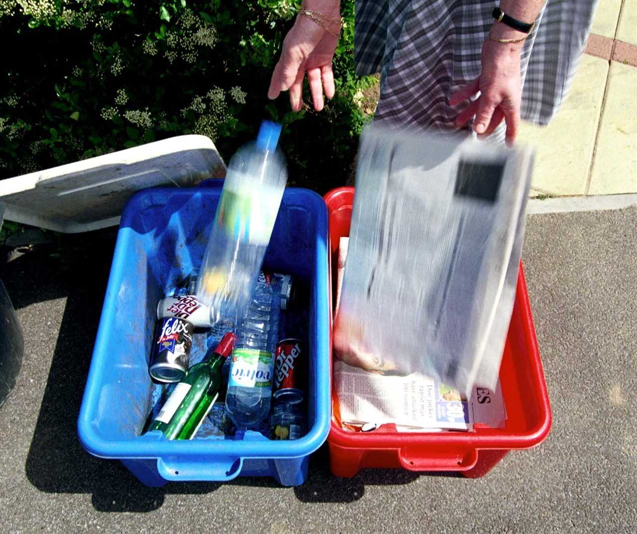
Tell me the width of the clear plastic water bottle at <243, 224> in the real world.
0.10m
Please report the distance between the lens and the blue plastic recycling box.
1.31m
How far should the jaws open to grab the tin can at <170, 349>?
0.06m
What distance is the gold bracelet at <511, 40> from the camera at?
0.99m
